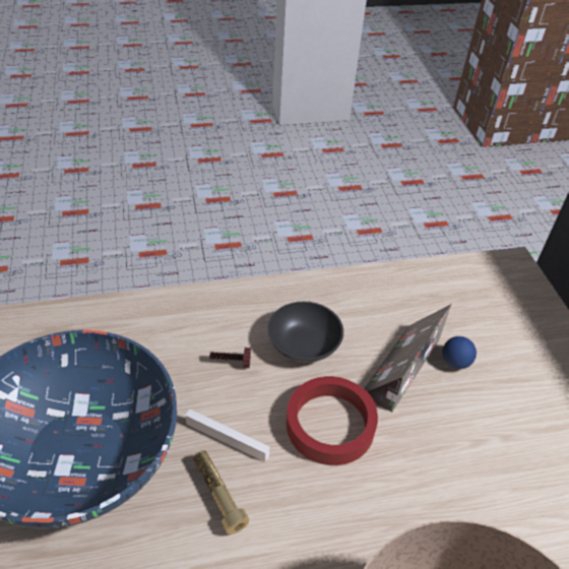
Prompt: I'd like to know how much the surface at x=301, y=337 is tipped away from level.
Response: 0 deg

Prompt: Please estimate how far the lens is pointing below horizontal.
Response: 46 deg

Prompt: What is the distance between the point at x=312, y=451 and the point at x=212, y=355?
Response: 0.167 m

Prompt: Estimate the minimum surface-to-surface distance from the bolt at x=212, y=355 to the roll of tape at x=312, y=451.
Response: 0.065 m

